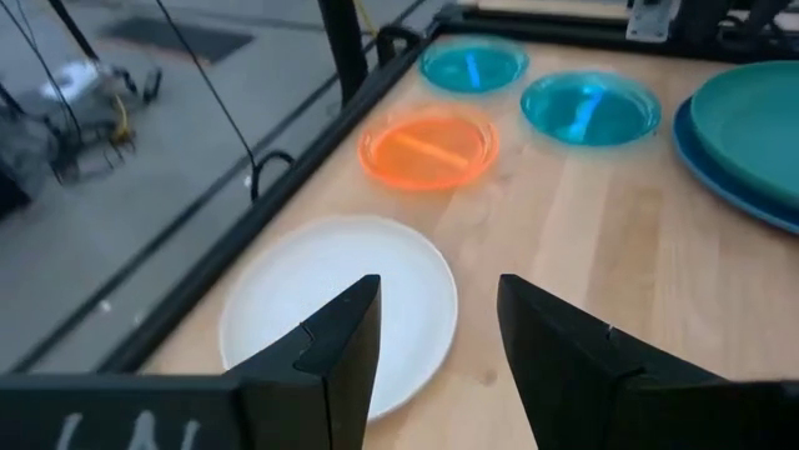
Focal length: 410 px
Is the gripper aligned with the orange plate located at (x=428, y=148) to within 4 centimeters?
yep
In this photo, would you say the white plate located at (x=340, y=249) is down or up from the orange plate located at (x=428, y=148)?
down
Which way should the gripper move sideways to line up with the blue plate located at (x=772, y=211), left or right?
right
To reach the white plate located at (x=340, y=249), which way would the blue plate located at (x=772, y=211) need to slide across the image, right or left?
left
